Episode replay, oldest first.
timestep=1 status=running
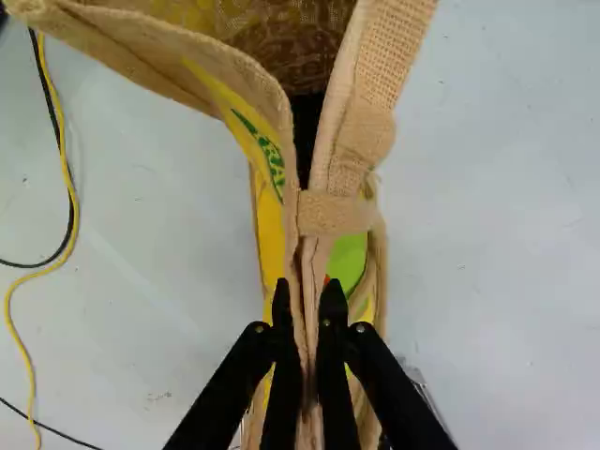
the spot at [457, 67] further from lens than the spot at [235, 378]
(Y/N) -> Y.
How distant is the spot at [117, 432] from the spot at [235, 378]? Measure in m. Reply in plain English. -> Somewhere around 1.299 m.
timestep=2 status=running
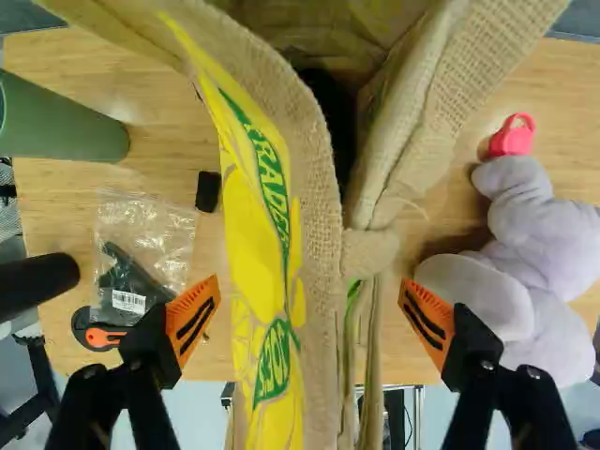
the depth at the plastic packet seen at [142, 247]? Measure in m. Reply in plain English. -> It's 0.370 m away.
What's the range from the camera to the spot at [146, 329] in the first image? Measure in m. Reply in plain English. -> Depth: 0.728 m.
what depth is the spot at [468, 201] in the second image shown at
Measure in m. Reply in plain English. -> Close to 0.366 m.
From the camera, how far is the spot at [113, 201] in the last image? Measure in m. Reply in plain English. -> Somewhere near 0.360 m.
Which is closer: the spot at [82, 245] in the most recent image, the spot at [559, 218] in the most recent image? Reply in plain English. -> Looks like the spot at [559, 218] in the most recent image.
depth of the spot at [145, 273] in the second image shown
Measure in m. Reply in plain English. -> Depth: 0.375 m.
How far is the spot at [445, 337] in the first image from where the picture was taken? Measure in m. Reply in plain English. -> The depth is 0.714 m.
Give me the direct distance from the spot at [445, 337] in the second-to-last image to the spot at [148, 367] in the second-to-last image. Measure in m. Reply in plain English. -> I'd say 1.010 m.
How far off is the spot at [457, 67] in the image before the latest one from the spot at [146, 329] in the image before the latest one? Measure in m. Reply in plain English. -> They're about 1.149 m apart.
